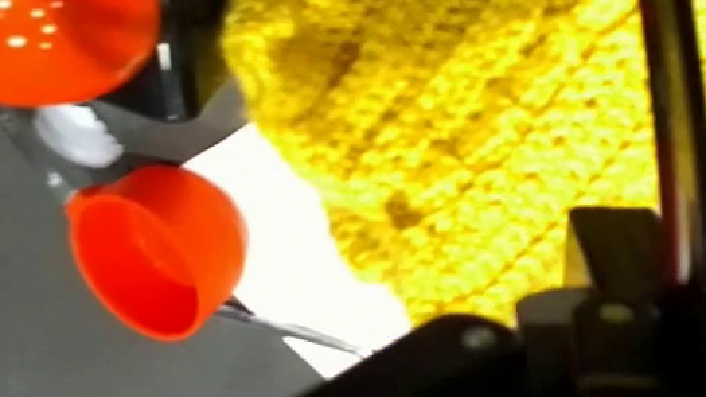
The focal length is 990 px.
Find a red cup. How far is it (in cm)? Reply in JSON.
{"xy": [156, 224], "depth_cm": 41.0}
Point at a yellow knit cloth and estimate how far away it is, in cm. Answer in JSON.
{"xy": [437, 53], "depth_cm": 29.8}
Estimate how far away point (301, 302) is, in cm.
46.1
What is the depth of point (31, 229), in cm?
50.3
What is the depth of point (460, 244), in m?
0.301
